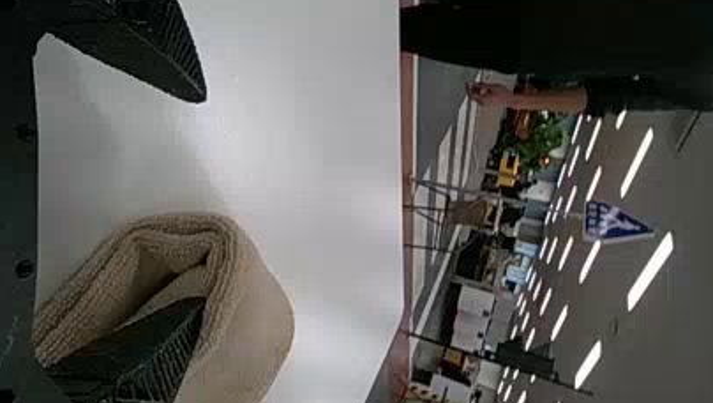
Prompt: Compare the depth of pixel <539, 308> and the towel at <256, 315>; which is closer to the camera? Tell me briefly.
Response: The towel at <256, 315>, it seems.

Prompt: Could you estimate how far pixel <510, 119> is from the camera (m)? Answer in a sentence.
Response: I'd say 7.52m.

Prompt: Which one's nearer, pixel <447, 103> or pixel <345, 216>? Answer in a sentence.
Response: Pixel <345, 216> is nearer.

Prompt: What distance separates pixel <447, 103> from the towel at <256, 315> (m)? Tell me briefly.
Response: Around 4.39m, point to point.

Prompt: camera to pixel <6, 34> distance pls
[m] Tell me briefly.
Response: Looks like 0.08m.

